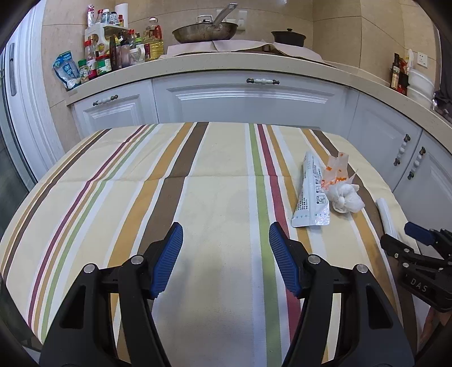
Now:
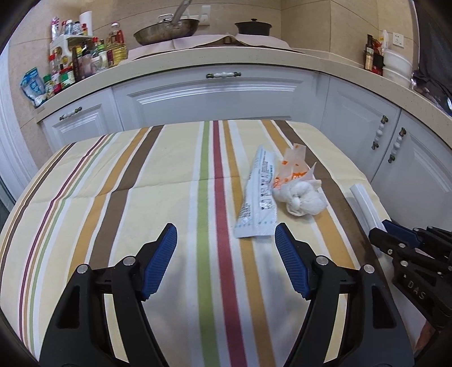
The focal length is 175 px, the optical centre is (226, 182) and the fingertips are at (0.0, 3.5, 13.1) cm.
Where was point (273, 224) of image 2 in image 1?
[327, 216]
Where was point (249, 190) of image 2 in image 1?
[305, 187]
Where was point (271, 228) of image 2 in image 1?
[325, 219]
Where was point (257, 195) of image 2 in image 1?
[313, 191]
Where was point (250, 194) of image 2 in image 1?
[307, 190]
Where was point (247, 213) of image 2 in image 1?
[304, 206]
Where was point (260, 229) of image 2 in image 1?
[316, 219]
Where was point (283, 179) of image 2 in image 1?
[328, 181]
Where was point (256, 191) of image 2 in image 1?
[312, 188]
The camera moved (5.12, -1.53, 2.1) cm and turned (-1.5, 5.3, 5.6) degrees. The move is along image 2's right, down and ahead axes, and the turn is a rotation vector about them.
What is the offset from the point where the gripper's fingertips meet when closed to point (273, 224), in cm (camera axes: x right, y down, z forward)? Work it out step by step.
Match in image 1: (327, 216)
Lens distortion: too large to triangulate
Estimated depth ≈ 14.9 cm
Right of the camera ≈ 4.2 cm
Down from the camera ≈ 3.7 cm
From the fingertips = (right, down, depth) - fingertips = (4.2, 3.7, 14.9) - (0.0, 3.5, 13.1) = (4.2, 0.2, 1.8) cm
Between the fingers? no
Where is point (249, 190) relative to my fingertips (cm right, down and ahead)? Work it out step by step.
Match in image 1: (305, 187)
Lens distortion: too large to triangulate
Estimated depth ≈ 17.7 cm
Right of the camera = (x - centre x) · depth / focal length = (249 - 226) · 17.7 / 175 = 2.3 cm
Down from the camera = (y - centre y) · depth / focal length = (190 - 182) · 17.7 / 175 = 0.8 cm
From the fingertips = (right, down, depth) - fingertips = (2.3, 0.8, 17.7) - (0.0, 3.5, 13.1) = (2.3, -2.7, 4.6) cm
Between the fingers? no
